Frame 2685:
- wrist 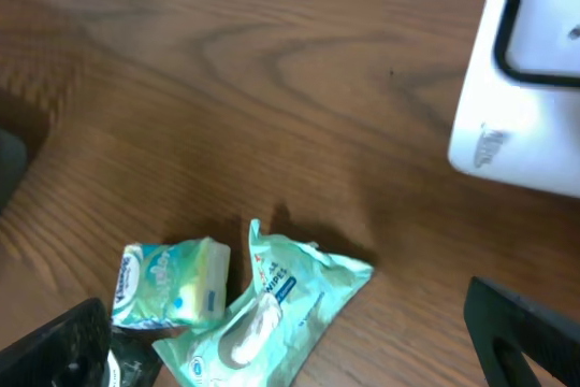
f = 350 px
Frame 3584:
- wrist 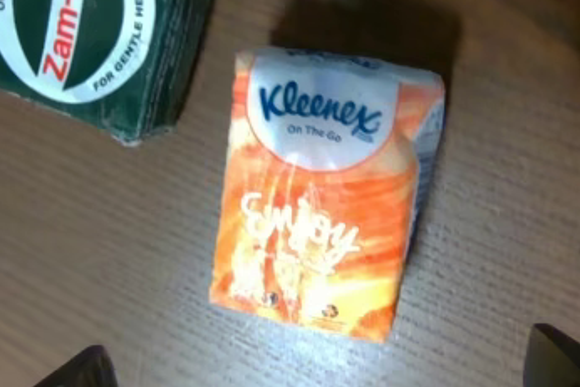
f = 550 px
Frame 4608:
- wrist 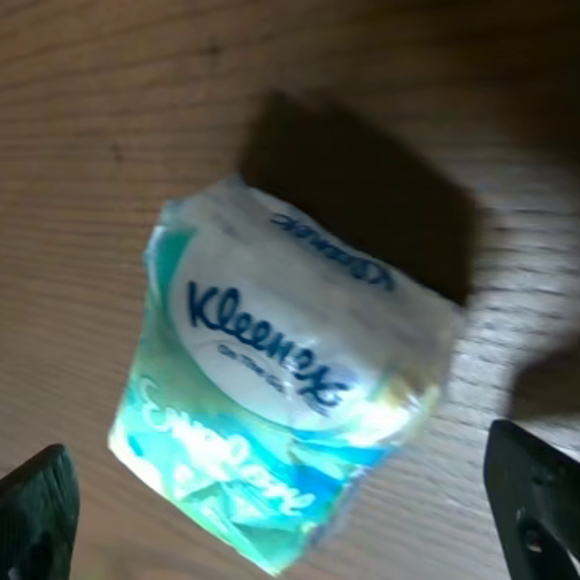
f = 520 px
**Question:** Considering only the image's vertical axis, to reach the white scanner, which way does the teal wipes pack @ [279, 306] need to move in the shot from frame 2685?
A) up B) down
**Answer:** A)

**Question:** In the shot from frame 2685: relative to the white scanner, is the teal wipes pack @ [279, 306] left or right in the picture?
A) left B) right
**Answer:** A)

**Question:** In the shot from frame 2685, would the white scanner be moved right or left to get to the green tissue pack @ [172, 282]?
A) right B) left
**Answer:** B)

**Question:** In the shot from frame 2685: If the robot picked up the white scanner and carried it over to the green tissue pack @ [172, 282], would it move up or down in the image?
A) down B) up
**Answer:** A)

